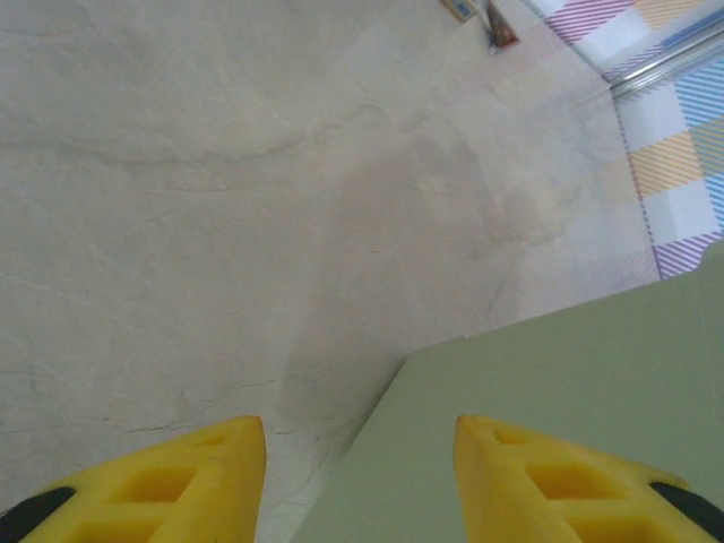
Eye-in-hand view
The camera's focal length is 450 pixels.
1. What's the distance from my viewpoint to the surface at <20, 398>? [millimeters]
139
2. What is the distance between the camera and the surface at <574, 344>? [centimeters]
16.1
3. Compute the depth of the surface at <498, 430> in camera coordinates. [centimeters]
8.2
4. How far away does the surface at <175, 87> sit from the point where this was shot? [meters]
0.203
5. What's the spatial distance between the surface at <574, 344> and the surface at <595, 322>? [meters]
0.012
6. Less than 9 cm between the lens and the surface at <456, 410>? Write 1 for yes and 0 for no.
0
